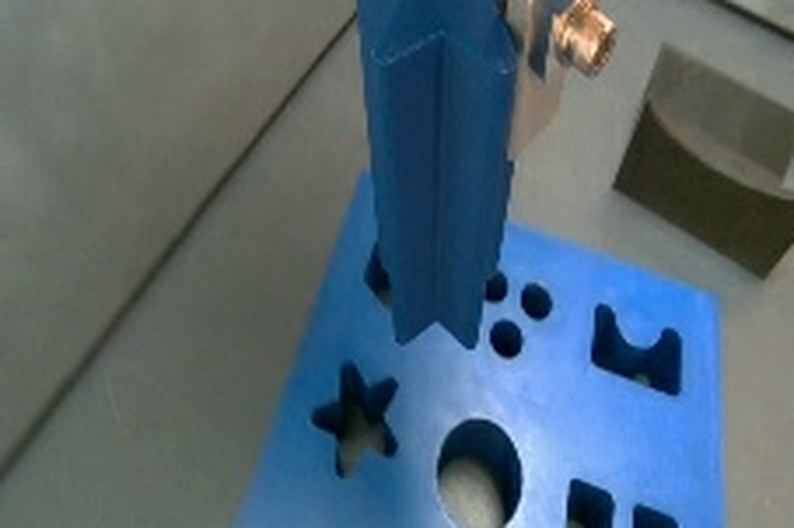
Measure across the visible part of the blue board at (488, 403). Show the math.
Physical span: about 23.6 cm
Edges: (281, 403), (718, 403)
Span in the image = 718 - 281 = 437 px
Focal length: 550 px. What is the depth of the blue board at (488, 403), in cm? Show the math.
Distance from the camera = focal length * physical span / span in the image = 550 * 23.6 / 437 = 29.7 cm
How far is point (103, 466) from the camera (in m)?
0.310
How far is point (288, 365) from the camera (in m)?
0.344
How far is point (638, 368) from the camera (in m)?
0.326
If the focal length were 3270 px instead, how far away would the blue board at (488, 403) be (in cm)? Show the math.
Distance from the camera = focal length * physical span / span in the image = 3270 * 23.6 / 437 = 176.6 cm
